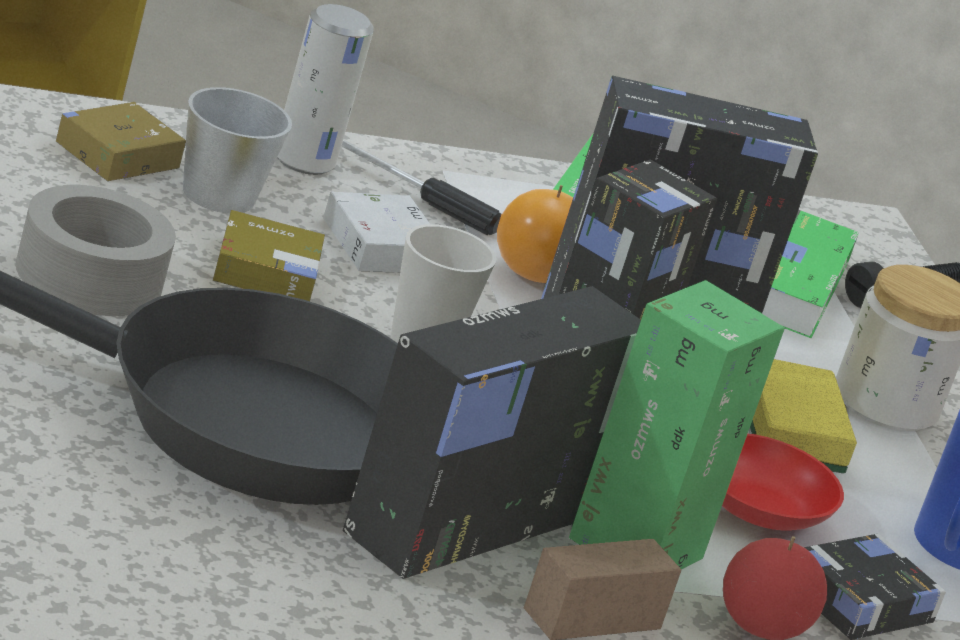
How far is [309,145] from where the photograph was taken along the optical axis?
9.255 feet

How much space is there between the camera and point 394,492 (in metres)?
2.327

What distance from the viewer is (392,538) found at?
233.6 cm

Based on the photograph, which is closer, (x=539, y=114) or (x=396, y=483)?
(x=396, y=483)

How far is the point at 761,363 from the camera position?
7.795 feet

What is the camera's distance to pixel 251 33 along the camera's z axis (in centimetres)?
531.6

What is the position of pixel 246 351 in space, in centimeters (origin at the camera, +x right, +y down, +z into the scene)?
(-17.2, 2.3, 253.9)

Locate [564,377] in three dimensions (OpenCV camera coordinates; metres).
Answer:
(0.057, 0.039, 2.349)

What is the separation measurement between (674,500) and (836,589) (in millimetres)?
143

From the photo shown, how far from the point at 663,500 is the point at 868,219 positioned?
742mm

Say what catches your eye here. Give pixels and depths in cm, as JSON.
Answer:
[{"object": "screwdriver", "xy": [443, 196], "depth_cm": 283.1}]

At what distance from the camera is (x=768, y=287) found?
264.7 centimetres

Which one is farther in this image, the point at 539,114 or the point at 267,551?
the point at 539,114

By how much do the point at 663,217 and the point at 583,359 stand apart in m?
0.169

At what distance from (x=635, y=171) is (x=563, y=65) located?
2.735 m

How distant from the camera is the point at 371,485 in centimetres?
234.1

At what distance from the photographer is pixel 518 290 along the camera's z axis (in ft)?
9.042
